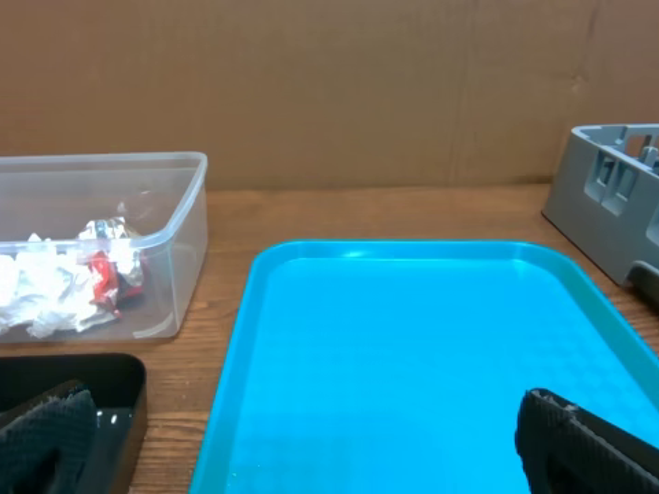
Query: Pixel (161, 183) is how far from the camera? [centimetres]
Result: 45.2 cm
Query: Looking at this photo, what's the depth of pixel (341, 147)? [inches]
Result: 23.7 in
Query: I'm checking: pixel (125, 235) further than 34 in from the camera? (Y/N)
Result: N
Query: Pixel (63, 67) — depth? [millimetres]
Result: 542 mm
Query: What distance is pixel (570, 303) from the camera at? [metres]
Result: 0.397 m
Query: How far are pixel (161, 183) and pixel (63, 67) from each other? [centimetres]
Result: 24.4 cm
